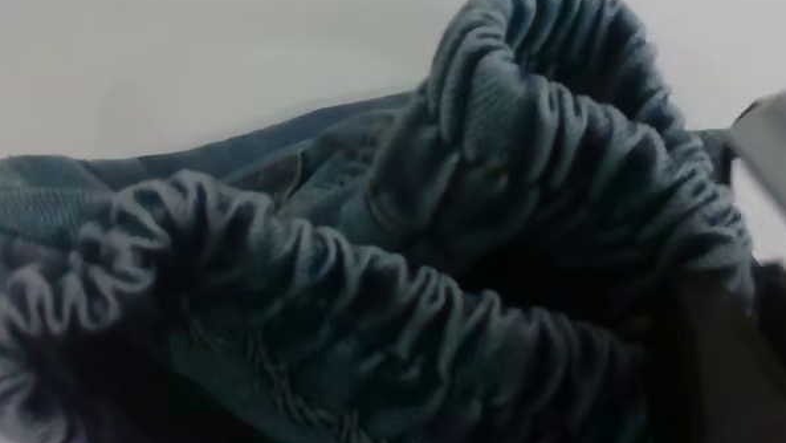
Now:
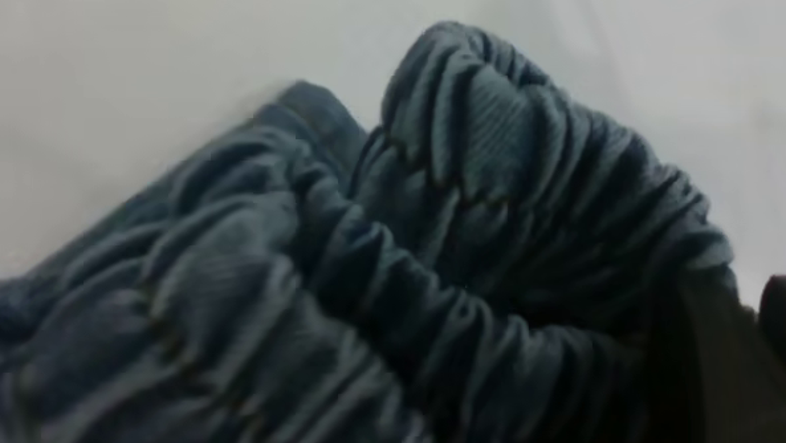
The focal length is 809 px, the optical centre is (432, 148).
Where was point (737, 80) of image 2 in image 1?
out of view
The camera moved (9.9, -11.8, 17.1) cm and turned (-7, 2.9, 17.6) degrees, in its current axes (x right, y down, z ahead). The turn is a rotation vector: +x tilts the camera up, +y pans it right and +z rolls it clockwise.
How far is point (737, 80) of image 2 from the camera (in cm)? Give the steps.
Same point in image 1: out of view, so can't triangulate
Estimated depth ~ 43.0 cm
